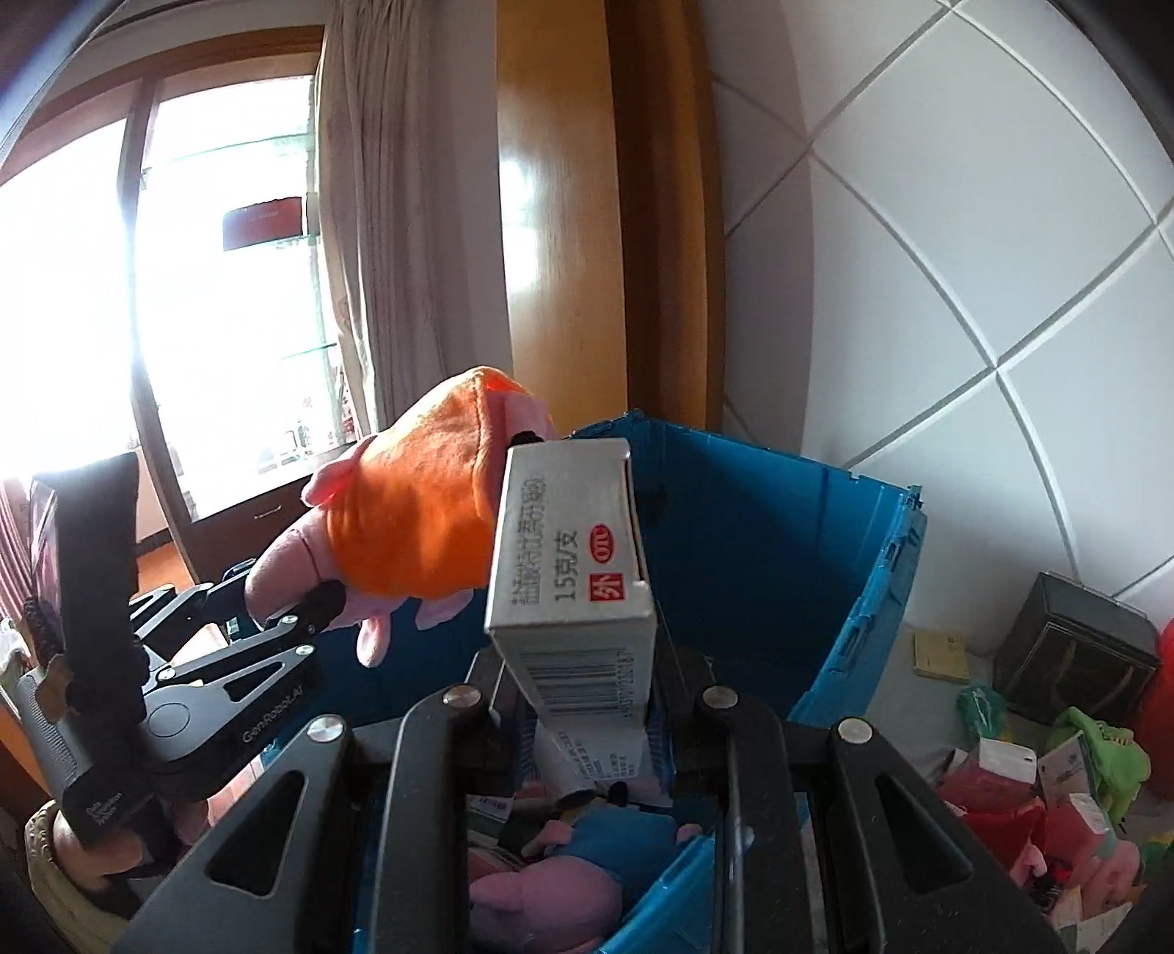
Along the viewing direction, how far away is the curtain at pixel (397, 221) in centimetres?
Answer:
109.3
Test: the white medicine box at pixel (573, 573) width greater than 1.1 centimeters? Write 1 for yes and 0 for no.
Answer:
1
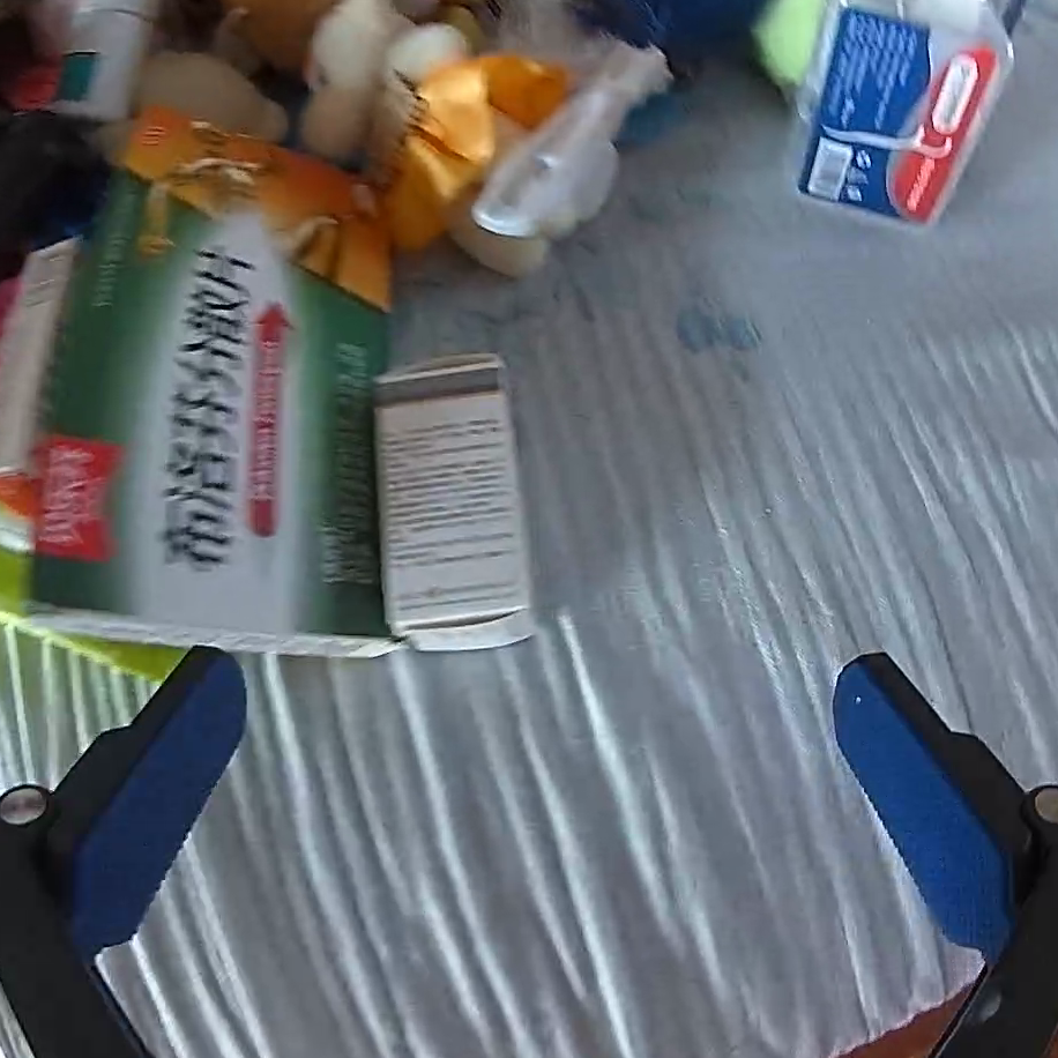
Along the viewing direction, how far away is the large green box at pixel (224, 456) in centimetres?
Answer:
14.3
